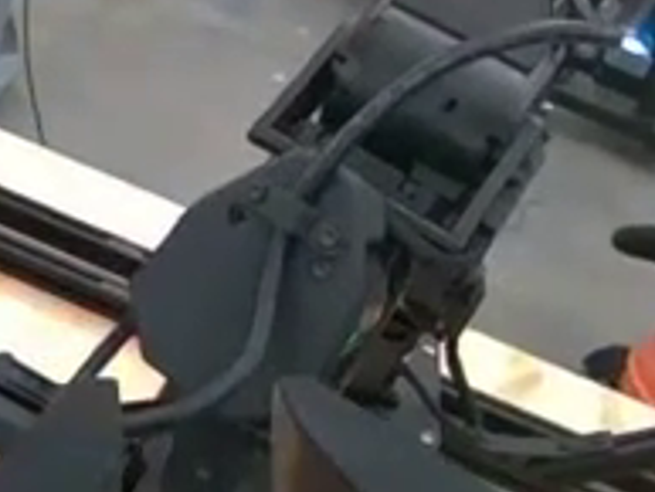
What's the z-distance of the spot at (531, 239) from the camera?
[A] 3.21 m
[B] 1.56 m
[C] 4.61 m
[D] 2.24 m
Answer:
[A] 3.21 m
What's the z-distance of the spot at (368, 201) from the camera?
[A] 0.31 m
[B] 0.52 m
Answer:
[A] 0.31 m
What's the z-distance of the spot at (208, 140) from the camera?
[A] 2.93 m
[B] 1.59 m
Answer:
[A] 2.93 m
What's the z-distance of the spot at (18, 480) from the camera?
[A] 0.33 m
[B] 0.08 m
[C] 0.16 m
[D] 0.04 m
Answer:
[B] 0.08 m
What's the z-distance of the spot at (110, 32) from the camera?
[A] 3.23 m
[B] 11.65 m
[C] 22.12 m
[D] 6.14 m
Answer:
[A] 3.23 m
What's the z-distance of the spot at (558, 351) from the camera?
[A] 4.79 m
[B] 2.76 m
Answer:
[B] 2.76 m
